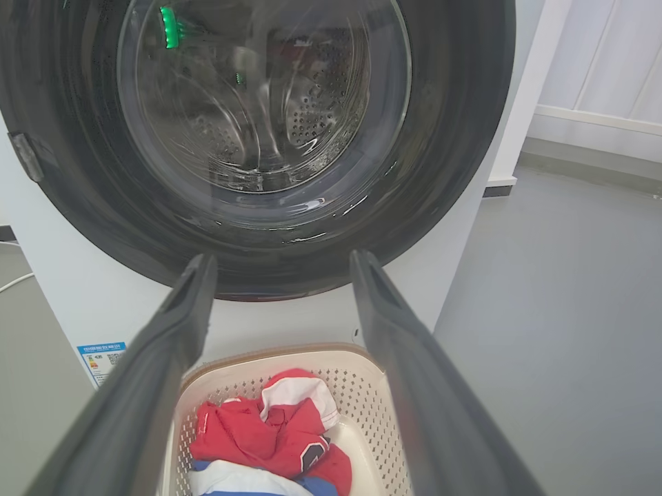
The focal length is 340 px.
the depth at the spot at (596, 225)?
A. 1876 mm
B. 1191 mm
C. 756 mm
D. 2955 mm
B. 1191 mm

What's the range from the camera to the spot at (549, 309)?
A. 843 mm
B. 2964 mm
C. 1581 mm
A. 843 mm

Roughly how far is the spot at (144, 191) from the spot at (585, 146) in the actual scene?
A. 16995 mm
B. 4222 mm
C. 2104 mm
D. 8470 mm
C. 2104 mm

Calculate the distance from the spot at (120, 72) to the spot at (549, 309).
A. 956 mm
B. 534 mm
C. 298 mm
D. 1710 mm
A. 956 mm

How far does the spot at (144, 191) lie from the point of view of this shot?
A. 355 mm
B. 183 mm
A. 355 mm

